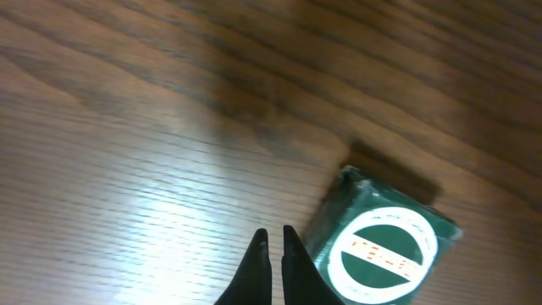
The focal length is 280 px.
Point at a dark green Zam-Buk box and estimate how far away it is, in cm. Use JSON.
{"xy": [378, 237], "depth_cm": 13.2}
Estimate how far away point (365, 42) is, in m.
0.134
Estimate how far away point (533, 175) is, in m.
0.167
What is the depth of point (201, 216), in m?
0.143
